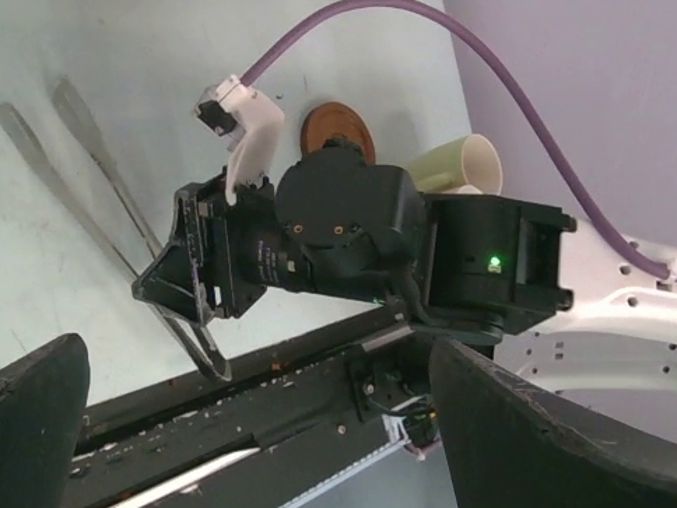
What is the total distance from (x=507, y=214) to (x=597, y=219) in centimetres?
6.6

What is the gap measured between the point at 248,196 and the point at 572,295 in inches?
8.03

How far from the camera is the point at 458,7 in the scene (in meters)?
0.942

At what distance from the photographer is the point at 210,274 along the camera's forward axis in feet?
1.330

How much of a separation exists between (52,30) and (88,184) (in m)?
0.131

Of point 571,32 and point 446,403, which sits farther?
point 571,32

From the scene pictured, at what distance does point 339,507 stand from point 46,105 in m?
0.479

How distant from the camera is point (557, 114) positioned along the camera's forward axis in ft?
2.878

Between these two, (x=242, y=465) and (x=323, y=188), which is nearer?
(x=323, y=188)

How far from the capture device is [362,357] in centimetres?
67.0

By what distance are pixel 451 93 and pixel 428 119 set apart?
0.259 feet

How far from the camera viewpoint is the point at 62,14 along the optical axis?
0.488 m

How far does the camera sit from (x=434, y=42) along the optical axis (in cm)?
87.8

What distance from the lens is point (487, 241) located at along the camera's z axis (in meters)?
0.352

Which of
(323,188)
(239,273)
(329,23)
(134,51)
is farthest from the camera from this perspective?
(329,23)

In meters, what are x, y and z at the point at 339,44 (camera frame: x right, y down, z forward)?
(-0.002, -0.250, 0.732)

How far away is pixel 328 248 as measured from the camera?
31.9 centimetres

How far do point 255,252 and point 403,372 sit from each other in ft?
1.157

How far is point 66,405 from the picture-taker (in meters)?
0.125

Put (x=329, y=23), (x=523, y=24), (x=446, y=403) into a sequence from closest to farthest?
1. (x=446, y=403)
2. (x=329, y=23)
3. (x=523, y=24)

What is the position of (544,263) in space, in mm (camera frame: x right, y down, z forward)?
(113, 6, 352)

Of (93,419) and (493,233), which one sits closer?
(493,233)

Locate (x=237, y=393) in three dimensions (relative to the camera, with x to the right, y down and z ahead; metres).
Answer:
(-0.097, 0.133, 0.557)
